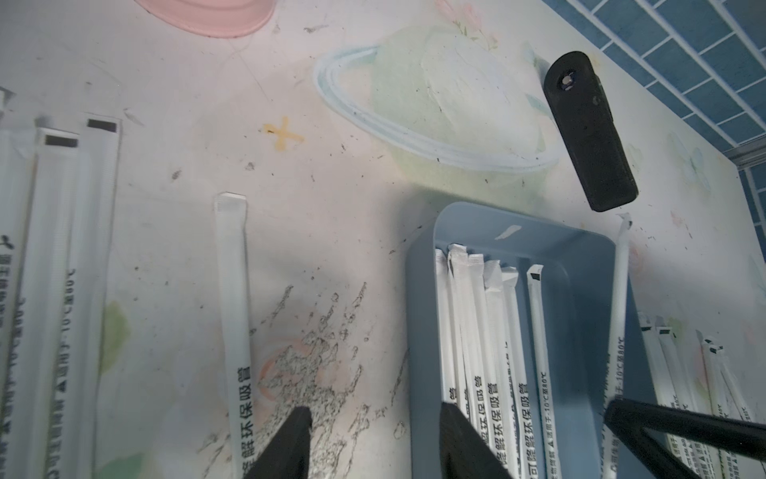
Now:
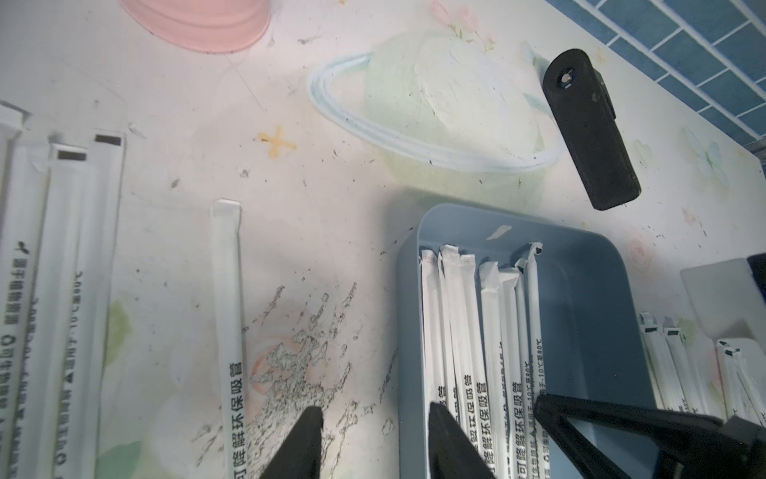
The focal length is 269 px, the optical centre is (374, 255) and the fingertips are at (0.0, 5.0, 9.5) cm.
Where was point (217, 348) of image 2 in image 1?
[223, 351]
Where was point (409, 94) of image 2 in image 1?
[416, 90]
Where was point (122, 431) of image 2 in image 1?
[121, 444]
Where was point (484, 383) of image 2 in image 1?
[496, 383]
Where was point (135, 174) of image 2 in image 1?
[132, 163]
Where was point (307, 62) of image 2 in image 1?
[314, 52]
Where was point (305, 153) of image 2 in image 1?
[312, 146]
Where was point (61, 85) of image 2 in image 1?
[48, 63]
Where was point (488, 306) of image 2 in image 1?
[493, 306]
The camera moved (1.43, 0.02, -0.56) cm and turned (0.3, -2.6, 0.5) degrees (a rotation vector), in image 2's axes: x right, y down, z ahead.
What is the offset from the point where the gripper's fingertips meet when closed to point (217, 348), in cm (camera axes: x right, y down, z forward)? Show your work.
In image 1: (223, 351)
Lens distortion: small
Without the rotation = (223, 351) rotated by (-0.3, 2.6, -0.5) degrees = (239, 352)
Shift in x = 239 - 217 = 22 px
Pixels from centre = 239 - 374 = -135 px
Depth = (focal length * move right - pixels from centre * move ahead) / shift = (269 * 1.43 - (-135) * (-0.56)) / 22 = (384.67 - 75.6) / 22 = 309.07 / 22 = 14.0 cm
Right of the camera ~ -8.2 cm
Down from the camera ~ 4.5 cm
Offset = (right, down, depth) - fingertips = (-8.2, 4.5, 14.0) - (0.0, 5.0, 9.5) = (-8.2, -0.5, 4.5) cm
Would the fingertips close on that exact spot? no
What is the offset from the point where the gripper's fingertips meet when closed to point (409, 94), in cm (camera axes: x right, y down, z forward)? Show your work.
In image 1: (416, 90)
Lens distortion: small
Without the rotation = (416, 90) rotated by (-0.3, 2.6, -0.5) degrees = (427, 90)
Shift in x = 427 - 409 = 18 px
Pixels from centre = 427 - 374 = 53 px
Depth = (focal length * move right - pixels from centre * move ahead) / shift = (269 * 1.43 - 53 * (-0.56)) / 18 = (384.67 - (-29.68)) / 18 = 414.35 / 18 = 23.0 cm
Right of the camera ~ 3.0 cm
Down from the camera ~ -12.9 cm
Offset = (right, down, depth) - fingertips = (3.0, -12.9, 23.0) - (0.0, 5.0, 9.5) = (3.0, -17.9, 13.5) cm
Would the fingertips close on that exact spot? no
